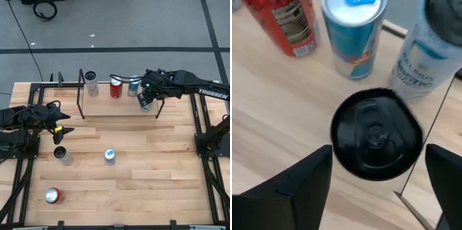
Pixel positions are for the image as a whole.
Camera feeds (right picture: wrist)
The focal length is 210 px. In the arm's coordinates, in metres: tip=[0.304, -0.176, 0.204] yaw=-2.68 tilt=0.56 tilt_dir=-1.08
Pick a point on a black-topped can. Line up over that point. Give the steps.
Black-topped can: at (376, 142)
Going straight down, the gripper lands at: (381, 151)
Offset right in the picture ≈ -0.003 m
Offset up in the picture ≈ 0.005 m
Picture right, in the arm's axes = (cos(yaw), sin(yaw)) = (cos(-2.68), sin(-2.68)) = (-0.895, -0.445)
Picture up, in the arm's axes = (-sin(yaw), cos(yaw)) = (0.445, -0.895)
Move = offset right × picture right + offset up × picture up = -0.003 × (-0.895, -0.445) + 0.005 × (0.445, -0.895) = (0.005, -0.003) m
New position = tip + move = (0.304, -0.176) + (0.005, -0.003) = (0.309, -0.179) m
Distance to move = √(0.005² + (-0.003)²) = 0.006 m
Lined up before moving (within 0.02 m)? 0.006 < 0.02, so yes
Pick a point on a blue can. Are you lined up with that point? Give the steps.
Blue can: at (350, 35)
Going straight down, the gripper lands at: (381, 151)
Offset right in the picture ≈ -0.022 m
Offset up in the picture ≈ 0.095 m
Picture right, in the arm's axes = (cos(yaw), sin(yaw)) = (cos(-2.68), sin(-2.68)) = (-0.895, -0.445)
Picture up, in the arm's axes = (-sin(yaw), cos(yaw)) = (0.445, -0.895)
Move = offset right × picture right + offset up × picture up = -0.022 × (-0.895, -0.445) + 0.095 × (0.445, -0.895) = (0.062, -0.075) m
New position = tip + move = (0.304, -0.176) + (0.062, -0.075) = (0.366, -0.251) m
Distance to move = √(0.062² + (-0.075)²) = 0.097 m
Lined up (within 0.02 m)? 0.097 ≥ 0.02, so no
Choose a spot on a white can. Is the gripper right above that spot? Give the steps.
White can: at (450, 44)
Going straight down, the gripper lands at: (381, 151)
Offset right in the picture ≈ 0.045 m
Offset up in the picture ≈ 0.069 m
Picture right, in the arm's axes = (cos(yaw), sin(yaw)) = (cos(-2.68), sin(-2.68)) = (-0.895, -0.445)
Picture up, in the arm's axes = (-sin(yaw), cos(yaw)) = (0.445, -0.895)
Move = offset right × picture right + offset up × picture up = 0.045 × (-0.895, -0.445) + 0.069 × (0.445, -0.895) = (-0.010, -0.082) m
New position = tip + move = (0.304, -0.176) + (-0.010, -0.082) = (0.294, -0.258) m
Distance to move = √((-0.010)² + (-0.082)²) = 0.083 m
Lined up (within 0.02 m)? 0.083 ≥ 0.02, so no
